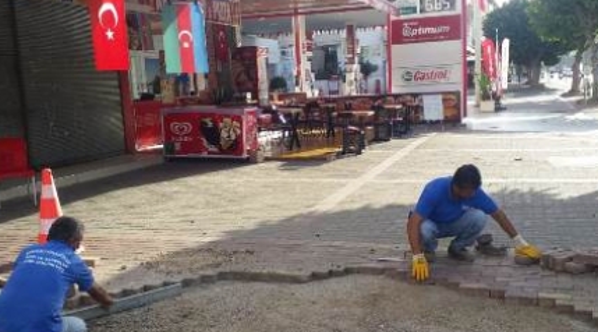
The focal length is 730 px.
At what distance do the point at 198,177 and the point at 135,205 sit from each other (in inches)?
103

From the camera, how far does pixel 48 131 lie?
44.6 feet

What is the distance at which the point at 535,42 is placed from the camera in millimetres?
53632

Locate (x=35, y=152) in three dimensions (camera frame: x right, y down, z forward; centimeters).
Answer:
(-475, -23, 1328)

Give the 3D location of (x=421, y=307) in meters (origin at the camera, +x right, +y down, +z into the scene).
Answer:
(0.88, 1.02, 5.15)

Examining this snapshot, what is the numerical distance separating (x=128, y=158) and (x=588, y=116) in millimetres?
15581

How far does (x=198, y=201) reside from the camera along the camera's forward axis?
10511 mm

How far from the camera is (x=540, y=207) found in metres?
8.82

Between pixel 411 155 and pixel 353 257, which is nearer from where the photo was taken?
pixel 353 257

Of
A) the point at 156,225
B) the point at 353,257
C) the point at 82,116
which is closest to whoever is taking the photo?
the point at 353,257

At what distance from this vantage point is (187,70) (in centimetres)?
1215

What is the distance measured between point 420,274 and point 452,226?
810 mm

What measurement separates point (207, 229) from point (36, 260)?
4.04m

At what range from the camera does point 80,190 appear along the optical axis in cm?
1204

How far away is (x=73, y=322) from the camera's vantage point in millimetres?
4761

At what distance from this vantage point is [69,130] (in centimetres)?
1419

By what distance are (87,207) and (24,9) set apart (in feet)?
15.2

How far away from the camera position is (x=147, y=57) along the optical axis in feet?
60.2

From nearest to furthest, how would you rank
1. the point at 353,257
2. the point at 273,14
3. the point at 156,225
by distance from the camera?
the point at 353,257 < the point at 156,225 < the point at 273,14

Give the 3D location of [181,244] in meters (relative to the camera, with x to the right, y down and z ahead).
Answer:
(-1.23, 0.83, 7.68)

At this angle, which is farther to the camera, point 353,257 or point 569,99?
point 569,99

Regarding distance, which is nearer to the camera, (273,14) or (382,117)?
(382,117)

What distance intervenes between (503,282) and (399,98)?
1601cm
